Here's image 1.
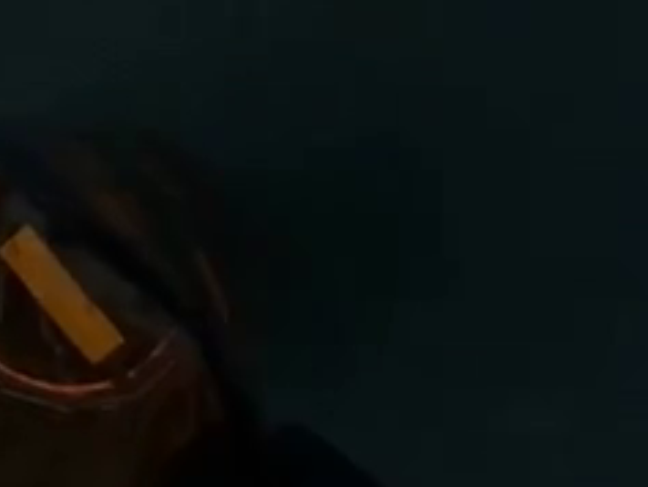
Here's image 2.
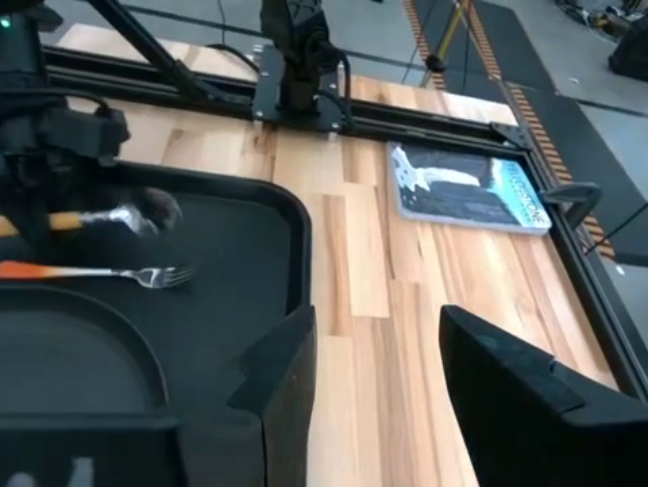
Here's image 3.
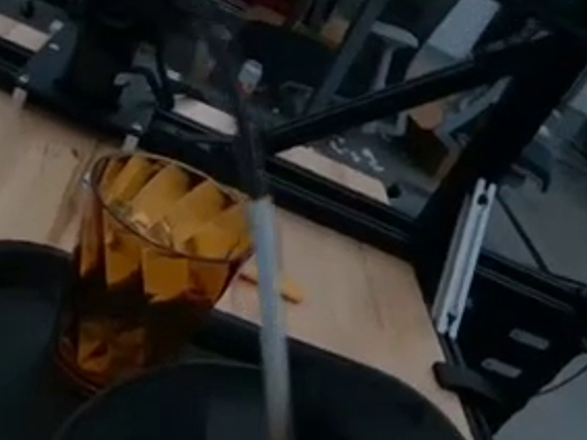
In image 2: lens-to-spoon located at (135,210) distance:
18.2 inches
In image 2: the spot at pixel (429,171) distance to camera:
24.4 inches
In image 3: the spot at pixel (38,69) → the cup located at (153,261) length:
14.9 inches
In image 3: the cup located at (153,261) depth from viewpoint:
11.6 inches
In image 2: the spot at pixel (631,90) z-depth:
117.9 inches
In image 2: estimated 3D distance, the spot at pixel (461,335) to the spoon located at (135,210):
17.3 inches
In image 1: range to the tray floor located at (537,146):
6.8 inches
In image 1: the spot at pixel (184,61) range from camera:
6.8 inches
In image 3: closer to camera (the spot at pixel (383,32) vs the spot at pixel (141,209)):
the spot at pixel (141,209)
